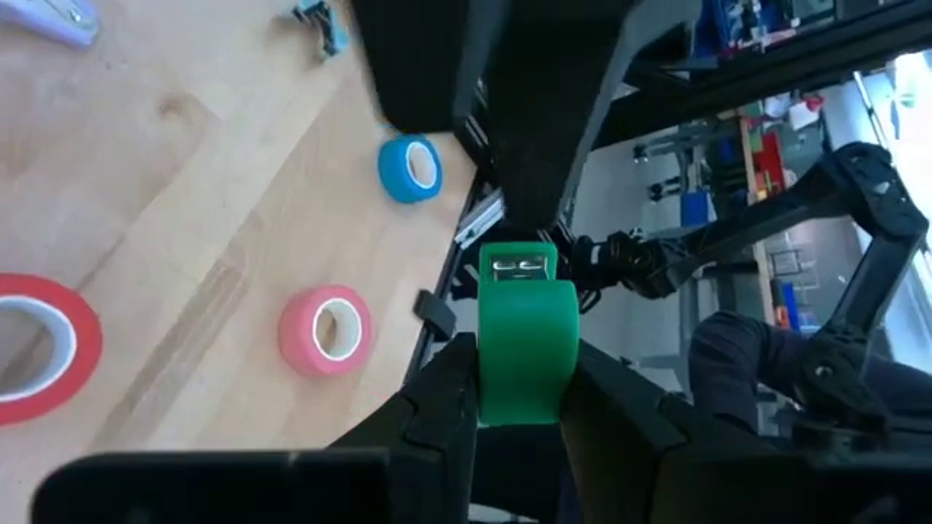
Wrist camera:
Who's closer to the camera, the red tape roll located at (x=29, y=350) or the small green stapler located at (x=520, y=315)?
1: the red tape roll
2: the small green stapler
2
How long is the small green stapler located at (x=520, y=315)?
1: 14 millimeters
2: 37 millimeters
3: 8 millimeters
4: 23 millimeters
2
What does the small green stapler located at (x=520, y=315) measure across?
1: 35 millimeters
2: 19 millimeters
2
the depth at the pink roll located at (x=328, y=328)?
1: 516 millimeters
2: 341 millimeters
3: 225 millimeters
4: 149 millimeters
2
